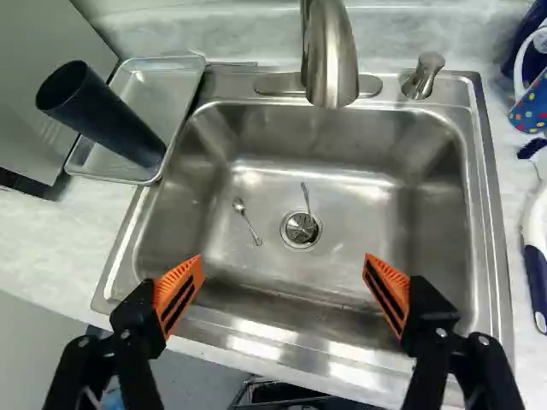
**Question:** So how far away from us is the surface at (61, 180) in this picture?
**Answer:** Approximately 441 mm.

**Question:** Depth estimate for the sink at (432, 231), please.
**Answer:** Its depth is about 378 mm.

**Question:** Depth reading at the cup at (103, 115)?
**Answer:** The camera is 295 mm from the cup at (103, 115).

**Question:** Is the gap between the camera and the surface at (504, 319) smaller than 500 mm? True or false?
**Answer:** true

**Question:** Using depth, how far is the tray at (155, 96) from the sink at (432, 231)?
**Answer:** Close to 667 mm.

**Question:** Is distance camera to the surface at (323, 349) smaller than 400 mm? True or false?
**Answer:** true

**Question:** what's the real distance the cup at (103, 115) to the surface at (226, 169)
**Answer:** I get 316 mm.

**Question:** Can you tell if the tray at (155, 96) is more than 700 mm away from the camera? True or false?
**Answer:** false

